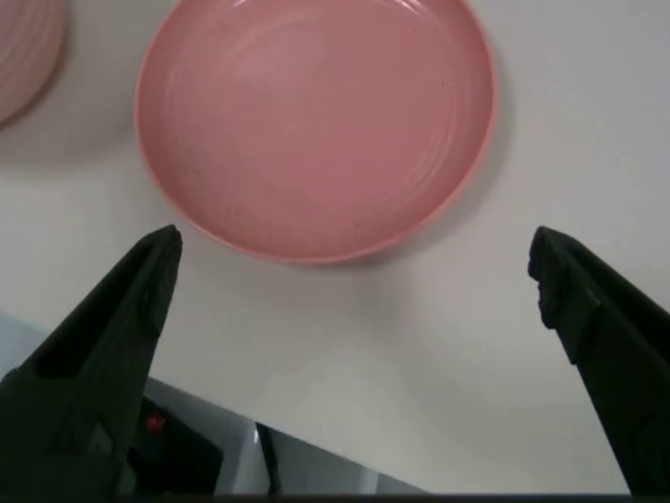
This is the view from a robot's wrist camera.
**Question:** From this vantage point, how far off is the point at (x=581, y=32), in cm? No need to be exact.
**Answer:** About 23cm.

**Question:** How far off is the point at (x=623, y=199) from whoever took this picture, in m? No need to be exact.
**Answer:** About 0.21m.

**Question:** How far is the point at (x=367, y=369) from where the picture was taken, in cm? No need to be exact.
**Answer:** About 20cm.

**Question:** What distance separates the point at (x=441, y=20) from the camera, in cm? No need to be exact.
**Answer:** About 22cm.

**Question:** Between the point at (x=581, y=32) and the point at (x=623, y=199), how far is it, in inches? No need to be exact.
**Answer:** About 4in.

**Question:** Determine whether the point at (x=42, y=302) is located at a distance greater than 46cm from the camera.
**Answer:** No.

